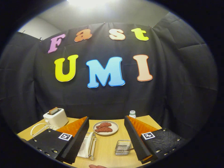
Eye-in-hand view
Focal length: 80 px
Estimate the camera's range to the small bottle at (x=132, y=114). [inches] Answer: 16.9 in.
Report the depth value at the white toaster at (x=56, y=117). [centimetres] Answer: 40.7 cm.
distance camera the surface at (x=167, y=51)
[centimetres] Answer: 60.1 cm.
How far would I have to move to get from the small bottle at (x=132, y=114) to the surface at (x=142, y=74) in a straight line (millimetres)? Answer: 425 mm.
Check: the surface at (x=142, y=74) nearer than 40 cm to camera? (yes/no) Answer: No.
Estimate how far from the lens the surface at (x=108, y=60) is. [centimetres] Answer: 67.8 cm.
